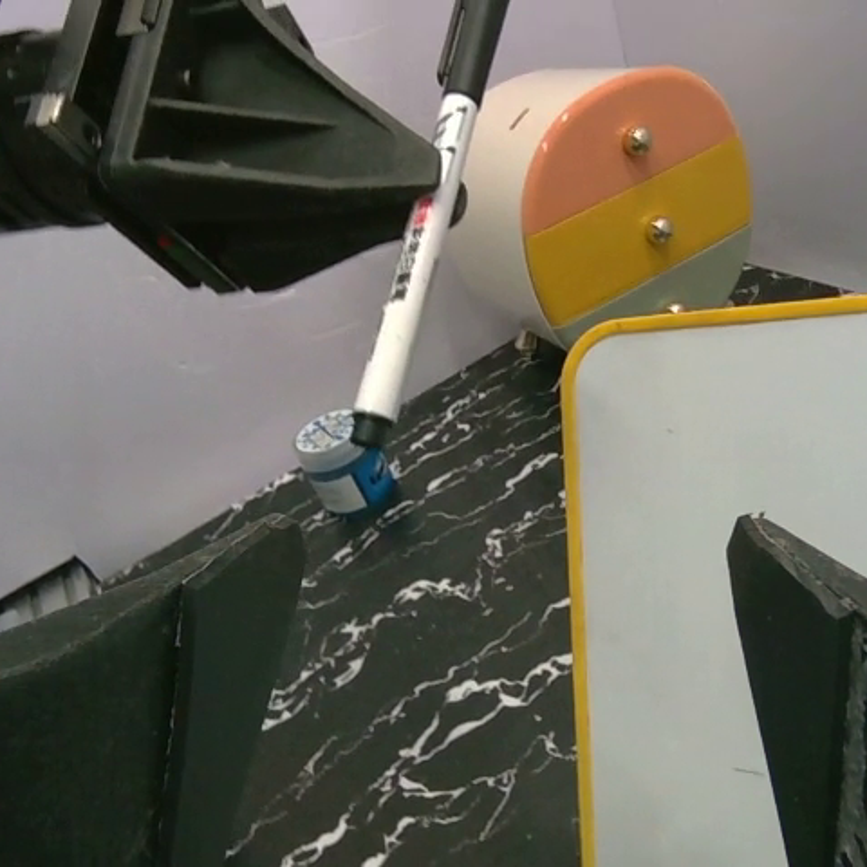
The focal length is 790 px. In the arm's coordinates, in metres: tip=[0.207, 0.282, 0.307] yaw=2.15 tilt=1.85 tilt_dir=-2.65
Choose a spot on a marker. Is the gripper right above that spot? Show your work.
Marker: at (425, 226)
Going straight down, the gripper lands: below the picture
Offset right in the picture ≈ -0.014 m
Offset up in the picture ≈ 0.083 m
Picture right, in the arm's axes = (cos(yaw), sin(yaw)) = (cos(2.15), sin(2.15)) = (-0.547, 0.837)
Picture up, in the arm's axes = (-sin(yaw), cos(yaw)) = (-0.837, -0.547)
Move = offset right × picture right + offset up × picture up = -0.014 × (-0.547, 0.837) + 0.083 × (-0.837, -0.547) = (-0.062, -0.057) m
Goal = tip + move = (0.207, 0.282) + (-0.062, -0.057) = (0.145, 0.225) m
Length of the move = √((-0.062)² + (-0.057)²) = 0.084 m
Lined up (within 0.02 m)? 0.084 ≥ 0.02, so no
